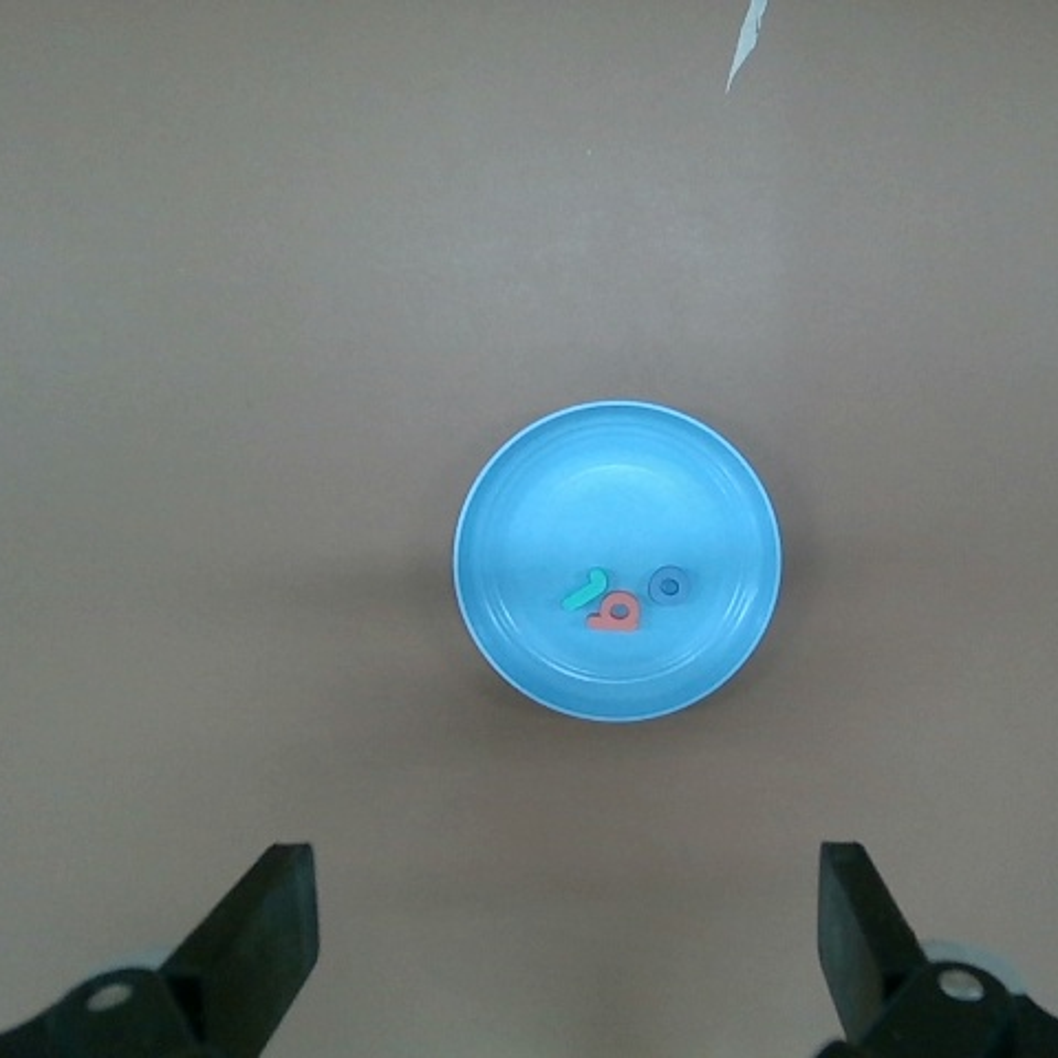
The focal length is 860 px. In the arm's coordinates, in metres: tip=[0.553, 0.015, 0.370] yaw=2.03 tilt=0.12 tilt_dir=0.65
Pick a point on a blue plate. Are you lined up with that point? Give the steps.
Blue plate: at (620, 530)
Spot straight below the gripper: (593, 519)
Gap right in the picture ~ 0.017 m
Gap up in the picture ~ -0.007 m
Picture right, in the arm's axes = (cos(yaw), sin(yaw)) = (cos(2.03), sin(2.03)) = (-0.443, 0.896)
Picture up, in the arm's axes = (-sin(yaw), cos(yaw)) = (-0.896, -0.443)
Move = gap right * picture right + gap up * picture up = 0.017 * (-0.443, 0.896) + (-0.007) * (-0.896, -0.443) = (-0.001, 0.018) m
Goal = tip + move = (0.553, 0.015) + (-0.001, 0.018) = (0.552, 0.033) m
Distance to move = sqrt((-0.001)**2 + 0.018**2) = 0.018 m
Lined up (within 0.02 m)? 0.018 < 0.02, so yes
